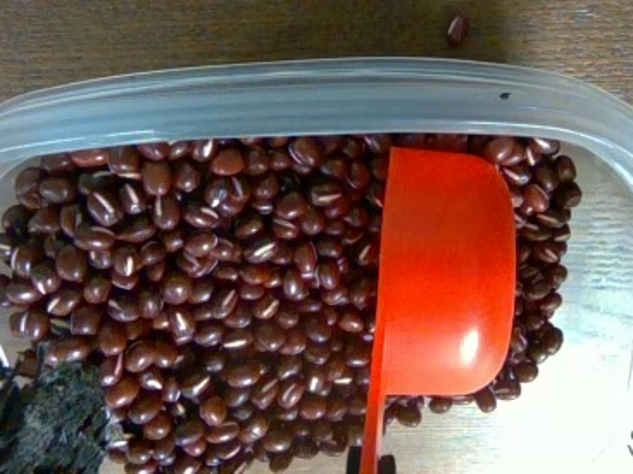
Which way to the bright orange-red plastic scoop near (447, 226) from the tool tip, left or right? Confirmed: right.
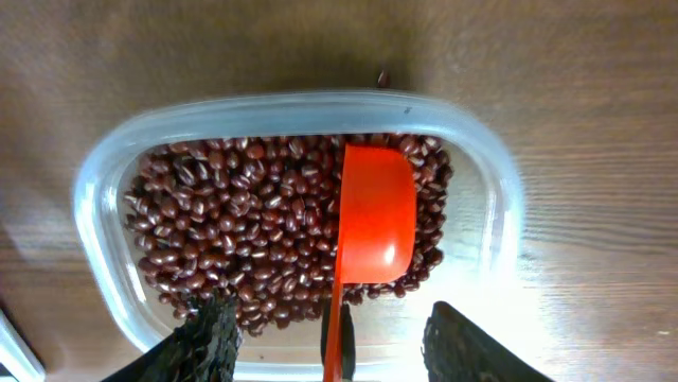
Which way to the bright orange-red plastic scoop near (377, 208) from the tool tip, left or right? Confirmed: right.
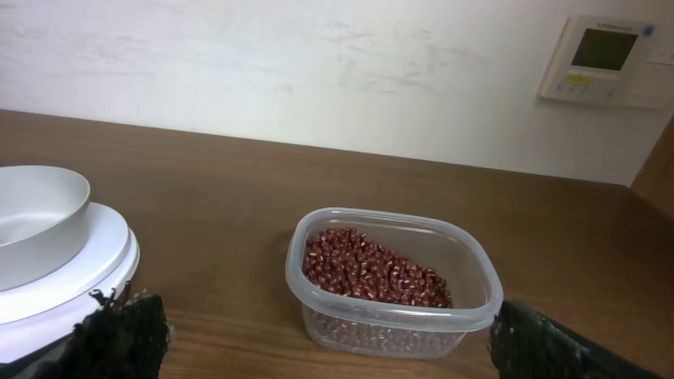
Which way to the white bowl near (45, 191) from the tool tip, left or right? Confirmed: left.
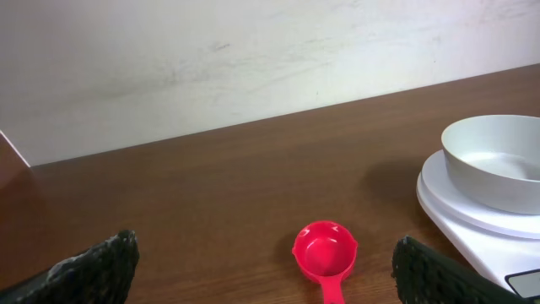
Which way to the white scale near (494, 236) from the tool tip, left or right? Confirmed: right.
